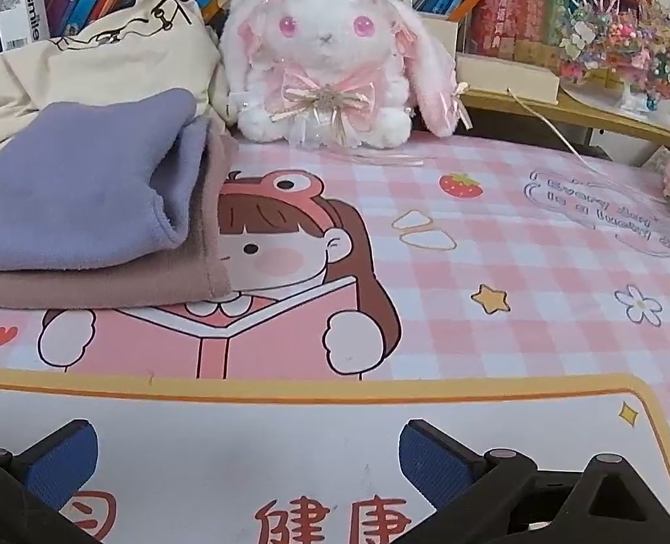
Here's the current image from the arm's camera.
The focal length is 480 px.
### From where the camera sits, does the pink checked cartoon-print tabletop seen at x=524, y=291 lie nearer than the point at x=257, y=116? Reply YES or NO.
YES

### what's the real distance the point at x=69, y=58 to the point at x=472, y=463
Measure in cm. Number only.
51.6

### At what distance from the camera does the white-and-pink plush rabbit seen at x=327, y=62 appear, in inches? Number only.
15.0

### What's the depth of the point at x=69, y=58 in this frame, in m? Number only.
0.422

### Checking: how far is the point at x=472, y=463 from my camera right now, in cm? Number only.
9.8

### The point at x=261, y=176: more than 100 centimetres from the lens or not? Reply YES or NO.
NO

